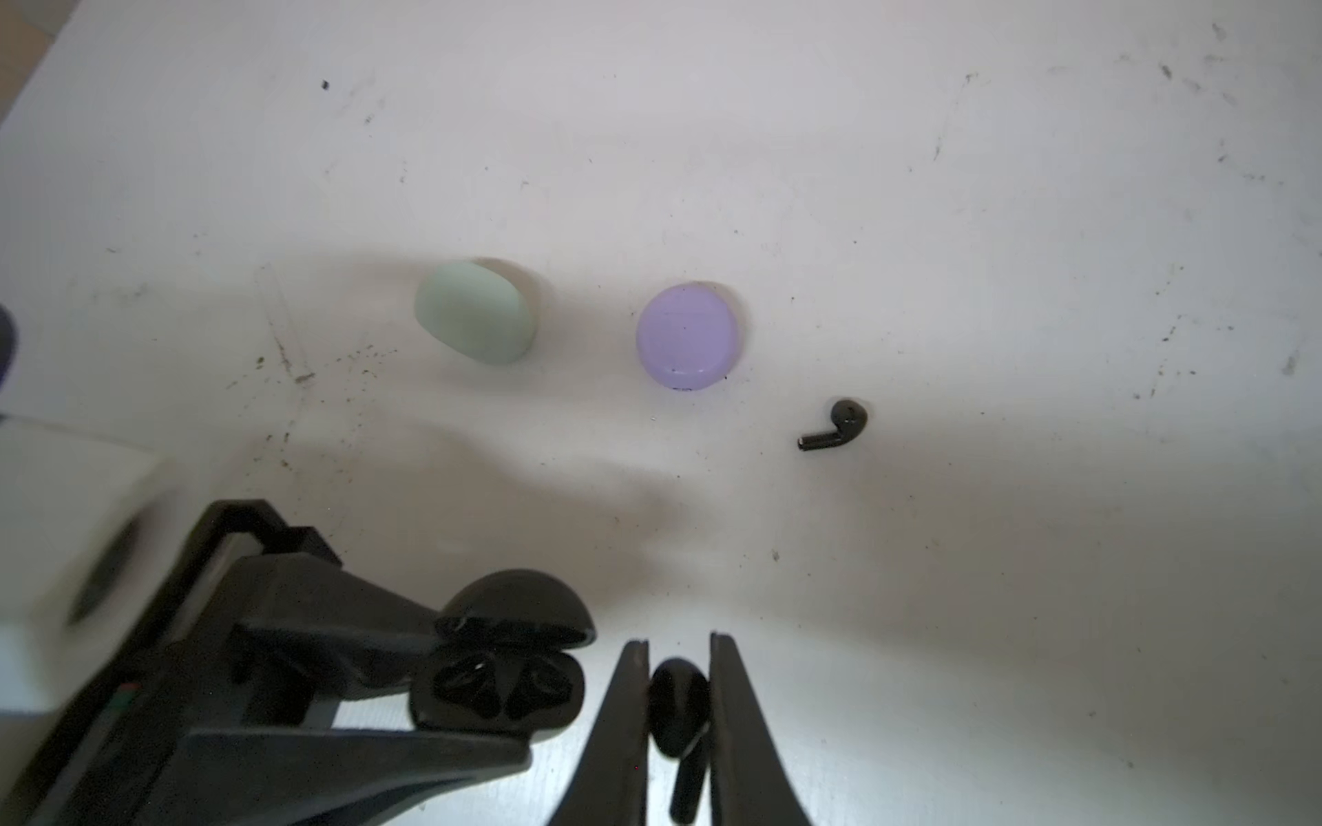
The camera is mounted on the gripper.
- For this image, determine the depth of the open black charging case at (525, 697). [inches] Just the number.
= 5.4
- Width across the closed lilac case at (687, 336), please. [inches] Just the number.
= 1.9
- check: width of the mint case at (476, 310) < 1 inch? Yes or no?
= No
